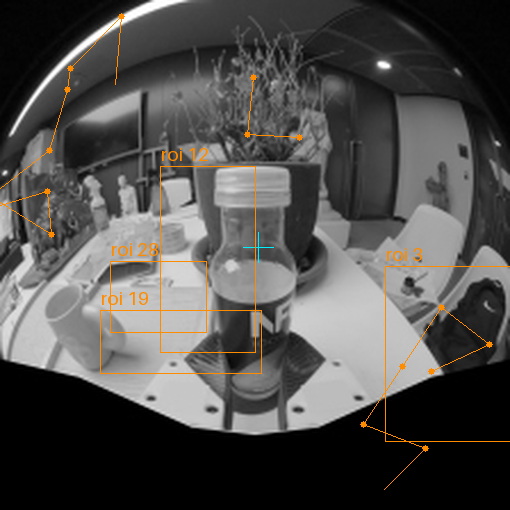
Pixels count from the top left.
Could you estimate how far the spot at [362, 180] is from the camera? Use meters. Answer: 2.82 m
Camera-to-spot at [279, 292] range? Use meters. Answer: 0.09 m
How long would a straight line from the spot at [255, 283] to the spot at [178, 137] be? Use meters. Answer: 2.47 m
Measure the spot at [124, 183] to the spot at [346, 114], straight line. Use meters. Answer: 3.27 m
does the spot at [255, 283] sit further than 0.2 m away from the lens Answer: no
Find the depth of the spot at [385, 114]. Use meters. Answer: 2.26 m
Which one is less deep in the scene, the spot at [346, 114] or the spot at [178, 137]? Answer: the spot at [178, 137]
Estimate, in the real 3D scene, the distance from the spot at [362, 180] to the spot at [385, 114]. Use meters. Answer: 1.52 m
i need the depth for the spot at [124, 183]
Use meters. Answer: 1.82 m
